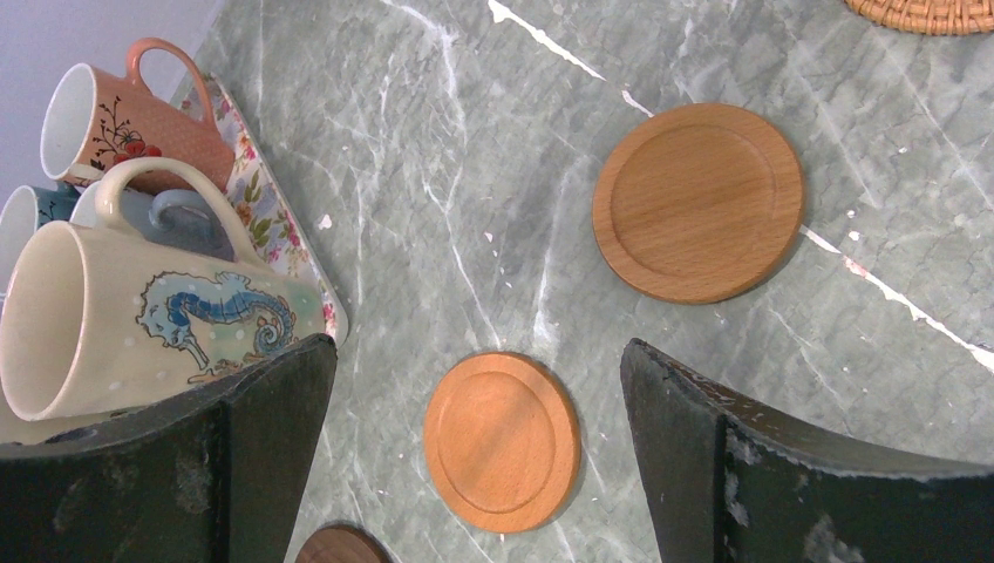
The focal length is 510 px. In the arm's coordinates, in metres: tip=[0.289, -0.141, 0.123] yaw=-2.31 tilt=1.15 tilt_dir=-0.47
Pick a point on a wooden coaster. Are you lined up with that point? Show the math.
Wooden coaster: at (699, 194)
Spot straight below the gripper: (598, 359)
Offset right in the image ≈ 0.051 m
Offset up in the image ≈ 0.071 m
Image right, in the arm's axes = (cos(yaw), sin(yaw)) = (cos(-2.31), sin(-2.31)) = (-0.674, -0.739)
Image up, in the arm's axes = (-sin(yaw), cos(yaw)) = (0.739, -0.674)
Move = offset right × image right + offset up × image up = 0.051 × (-0.674, -0.739) + 0.071 × (0.739, -0.674) = (0.018, -0.086) m
New position = tip + move = (0.289, -0.141) + (0.018, -0.086) = (0.307, -0.227) m
Distance to move = √(0.018² + (-0.086)²) = 0.088 m
Lined up (within 0.02 m)? 0.088 ≥ 0.02, so no
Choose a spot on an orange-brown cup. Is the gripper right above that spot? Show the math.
Orange-brown cup: at (111, 123)
Spot straight below the gripper: (598, 359)
Offset right in the image ≈ -0.290 m
Offset up in the image ≈ 0.150 m
Image right, in the arm's axes = (cos(yaw), sin(yaw)) = (cos(-2.31), sin(-2.31)) = (-0.674, -0.739)
Image up, in the arm's axes = (-sin(yaw), cos(yaw)) = (0.739, -0.674)
Move = offset right × image right + offset up × image up = -0.290 × (-0.674, -0.739) + 0.150 × (0.739, -0.674) = (0.306, 0.113) m
New position = tip + move = (0.289, -0.141) + (0.306, 0.113) = (0.595, -0.028) m
Distance to move = √(0.306² + 0.113²) = 0.326 m
Lined up (within 0.02 m)? 0.326 ≥ 0.02, so no
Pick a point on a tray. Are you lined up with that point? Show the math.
Tray: at (253, 192)
Spot straight below the gripper: (598, 359)
Offset right in the image ≈ -0.274 m
Offset up in the image ≈ 0.131 m
Image right, in the arm's axes = (cos(yaw), sin(yaw)) = (cos(-2.31), sin(-2.31)) = (-0.674, -0.739)
Image up, in the arm's axes = (-sin(yaw), cos(yaw)) = (0.739, -0.674)
Move = offset right × image right + offset up × image up = -0.274 × (-0.674, -0.739) + 0.131 × (0.739, -0.674) = (0.281, 0.114) m
New position = tip + move = (0.289, -0.141) + (0.281, 0.114) = (0.570, -0.027) m
Distance to move = √(0.281² + 0.114²) = 0.303 m
Lined up (within 0.02 m)? 0.303 ≥ 0.02, so no
